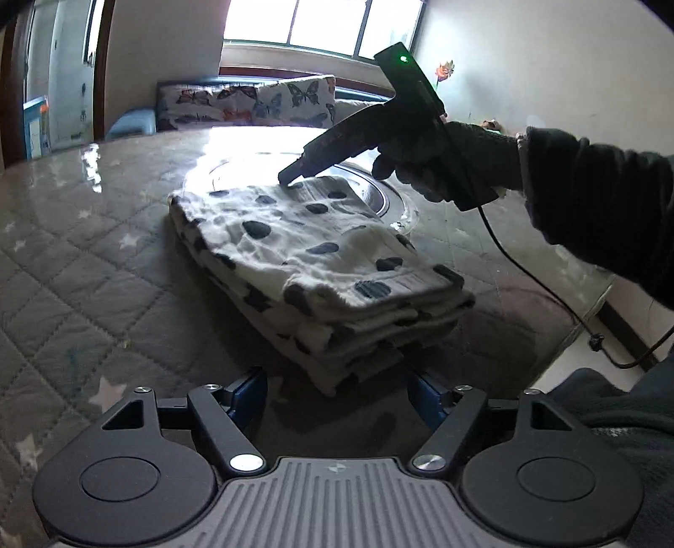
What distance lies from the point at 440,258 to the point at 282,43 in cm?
283.2

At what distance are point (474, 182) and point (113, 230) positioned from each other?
0.361m

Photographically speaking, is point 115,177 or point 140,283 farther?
point 115,177

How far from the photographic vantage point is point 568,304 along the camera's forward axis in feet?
1.110

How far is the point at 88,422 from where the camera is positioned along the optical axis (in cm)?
12.2

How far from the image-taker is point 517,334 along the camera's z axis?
262 mm

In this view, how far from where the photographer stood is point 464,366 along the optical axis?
0.218 m

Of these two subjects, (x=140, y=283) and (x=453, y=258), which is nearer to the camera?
(x=140, y=283)

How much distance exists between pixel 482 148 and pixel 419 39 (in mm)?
3365

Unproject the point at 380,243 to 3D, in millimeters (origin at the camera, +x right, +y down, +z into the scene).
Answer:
(30, -38, 216)

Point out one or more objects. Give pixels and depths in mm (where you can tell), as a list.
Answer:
- quilted table cover (105, 269): 209 mm
- window (319, 21)
- folded spotted cloth (311, 261): 188 mm

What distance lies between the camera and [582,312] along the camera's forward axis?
33.4 centimetres

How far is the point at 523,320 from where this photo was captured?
282 millimetres

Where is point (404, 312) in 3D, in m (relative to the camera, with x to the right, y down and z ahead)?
(0.037, 0.009, 0.170)

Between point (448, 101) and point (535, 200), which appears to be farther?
point (448, 101)

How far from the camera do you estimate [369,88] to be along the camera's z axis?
7.385 ft

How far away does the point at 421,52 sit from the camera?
2409 mm

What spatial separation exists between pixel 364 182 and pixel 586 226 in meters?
0.329
